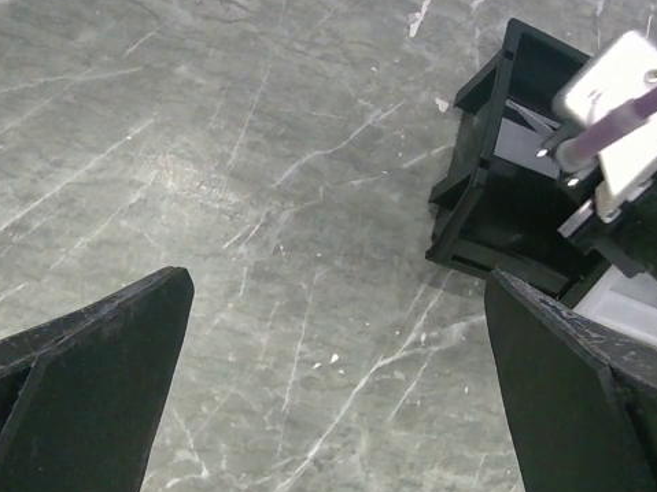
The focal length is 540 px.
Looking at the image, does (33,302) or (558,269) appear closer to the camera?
(33,302)

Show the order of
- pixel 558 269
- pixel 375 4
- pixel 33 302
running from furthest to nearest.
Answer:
pixel 375 4 > pixel 558 269 > pixel 33 302

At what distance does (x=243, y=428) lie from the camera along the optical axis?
13.65 inches

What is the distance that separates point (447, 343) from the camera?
0.39 m

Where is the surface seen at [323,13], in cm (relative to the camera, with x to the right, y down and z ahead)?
(-0.4, -18.9, 42.5)

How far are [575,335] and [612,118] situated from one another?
0.375 ft

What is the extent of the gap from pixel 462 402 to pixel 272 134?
237mm

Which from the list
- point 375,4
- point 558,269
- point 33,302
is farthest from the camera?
point 375,4

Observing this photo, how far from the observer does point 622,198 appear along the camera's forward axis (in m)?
0.23

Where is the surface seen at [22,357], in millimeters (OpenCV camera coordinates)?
(-50, 18, 91)

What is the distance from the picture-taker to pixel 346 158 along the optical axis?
15.89 inches

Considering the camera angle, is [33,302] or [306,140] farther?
[306,140]

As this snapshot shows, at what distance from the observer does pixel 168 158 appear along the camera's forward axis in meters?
0.37

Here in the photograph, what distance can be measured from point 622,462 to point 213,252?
1.019 feet

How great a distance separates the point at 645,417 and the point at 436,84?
15.73 inches

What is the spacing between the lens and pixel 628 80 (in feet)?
0.64

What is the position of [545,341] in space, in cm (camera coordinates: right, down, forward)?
(4.5, 2.0, 11.1)

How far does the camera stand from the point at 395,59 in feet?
1.42

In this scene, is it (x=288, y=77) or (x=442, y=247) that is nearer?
(x=442, y=247)

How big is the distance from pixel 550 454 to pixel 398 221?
0.989ft

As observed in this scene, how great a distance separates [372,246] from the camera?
1.291ft

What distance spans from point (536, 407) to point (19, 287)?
1.043 feet

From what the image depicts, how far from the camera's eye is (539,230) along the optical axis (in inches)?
16.22
